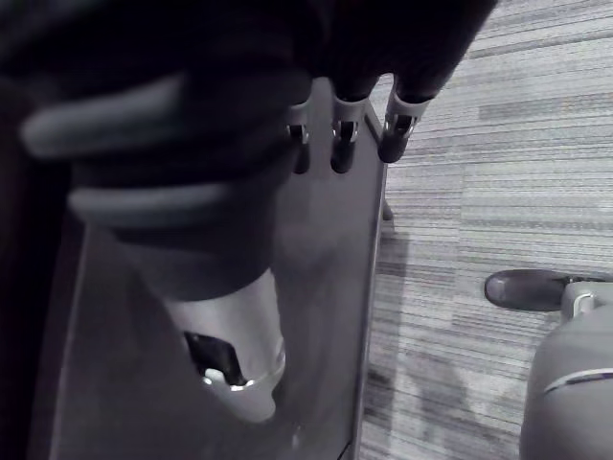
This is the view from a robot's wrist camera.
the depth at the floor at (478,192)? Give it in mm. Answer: About 589 mm.
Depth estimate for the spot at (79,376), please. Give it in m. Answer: About 0.070 m.
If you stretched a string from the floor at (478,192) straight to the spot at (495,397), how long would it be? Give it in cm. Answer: About 39.0 cm.
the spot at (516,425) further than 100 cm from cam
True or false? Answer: False.
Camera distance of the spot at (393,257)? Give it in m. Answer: About 0.645 m.
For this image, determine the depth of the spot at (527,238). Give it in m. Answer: About 0.537 m.
